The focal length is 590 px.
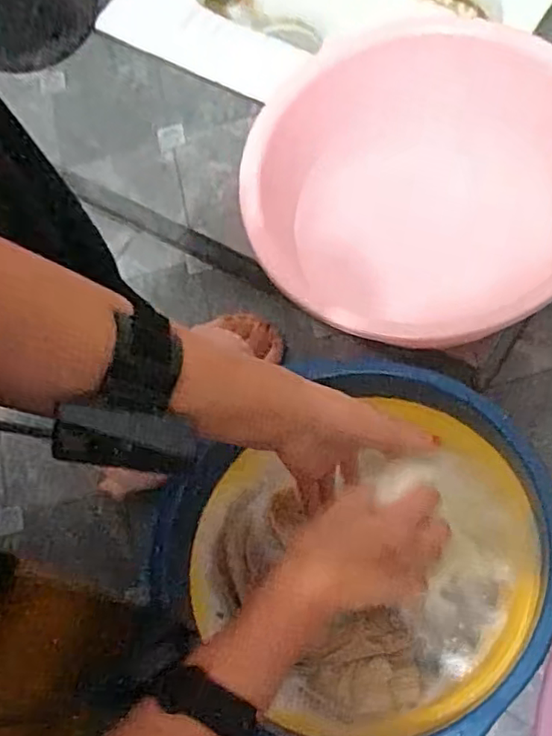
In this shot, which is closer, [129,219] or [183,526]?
[183,526]

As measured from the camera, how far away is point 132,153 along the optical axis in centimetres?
93.1

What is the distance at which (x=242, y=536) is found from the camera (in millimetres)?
586

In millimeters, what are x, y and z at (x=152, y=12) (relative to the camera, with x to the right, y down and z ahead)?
(-131, -442, 1049)

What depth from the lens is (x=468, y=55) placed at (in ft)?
2.248

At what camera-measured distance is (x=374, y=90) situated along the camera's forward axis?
71.2 cm

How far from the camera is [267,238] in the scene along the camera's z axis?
646 millimetres

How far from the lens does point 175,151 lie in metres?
0.904

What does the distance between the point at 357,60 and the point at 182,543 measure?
540 millimetres

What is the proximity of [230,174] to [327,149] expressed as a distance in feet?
0.611

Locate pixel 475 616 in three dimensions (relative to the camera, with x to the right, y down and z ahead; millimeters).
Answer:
(188, 237, 497)

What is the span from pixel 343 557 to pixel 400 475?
10.5 cm

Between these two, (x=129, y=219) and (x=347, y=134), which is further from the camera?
(x=129, y=219)

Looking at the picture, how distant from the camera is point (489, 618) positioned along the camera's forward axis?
1.637 feet

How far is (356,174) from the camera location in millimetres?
699

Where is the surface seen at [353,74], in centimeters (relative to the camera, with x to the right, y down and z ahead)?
(10.0, -28.4, 72.6)

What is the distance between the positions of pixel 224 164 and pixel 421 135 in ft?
0.915

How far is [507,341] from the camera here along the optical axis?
2.231 feet

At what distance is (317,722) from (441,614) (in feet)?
0.498

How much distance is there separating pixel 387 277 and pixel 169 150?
37.3 cm
